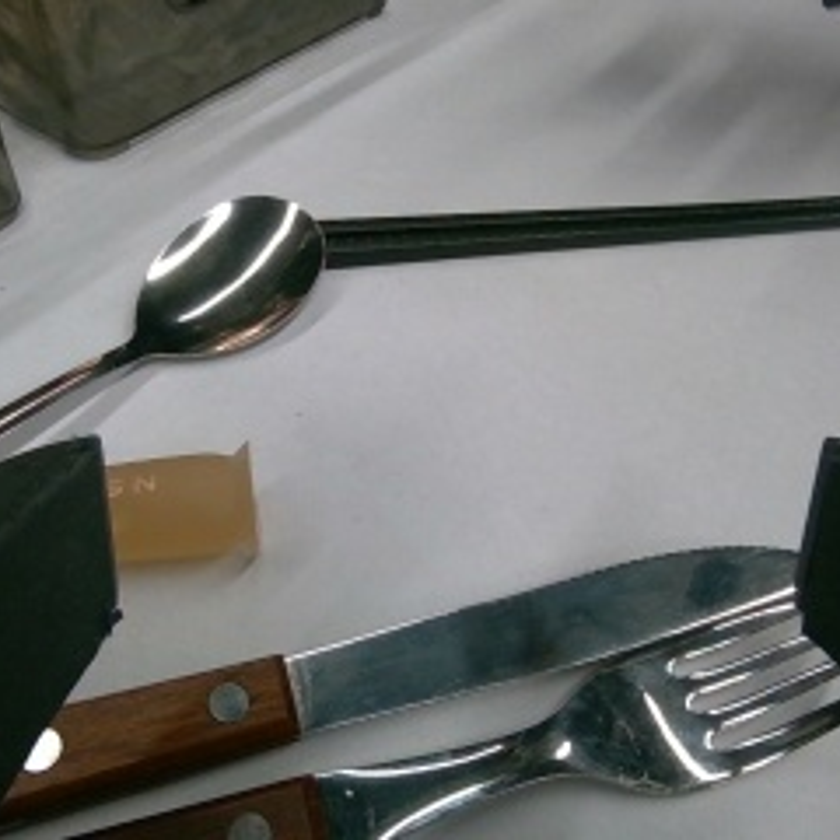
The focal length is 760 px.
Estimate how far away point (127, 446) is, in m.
0.154
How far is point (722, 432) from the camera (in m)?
0.171
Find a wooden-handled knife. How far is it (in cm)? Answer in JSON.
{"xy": [488, 649], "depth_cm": 12.9}
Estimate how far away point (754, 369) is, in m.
0.186
